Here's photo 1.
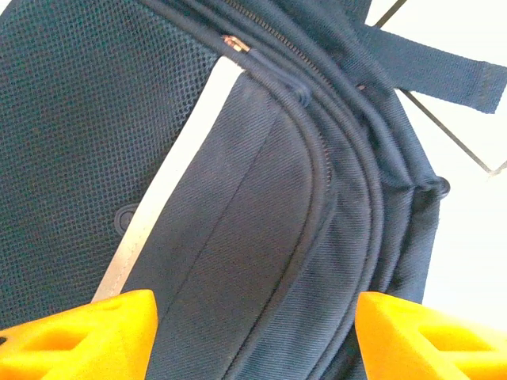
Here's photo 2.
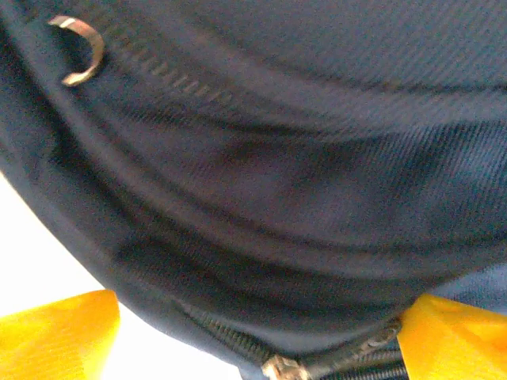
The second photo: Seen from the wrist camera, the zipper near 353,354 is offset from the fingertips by 29 millimetres right.
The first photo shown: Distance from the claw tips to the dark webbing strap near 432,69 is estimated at 155 millimetres.
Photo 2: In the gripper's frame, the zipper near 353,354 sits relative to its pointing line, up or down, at 12 millimetres down.
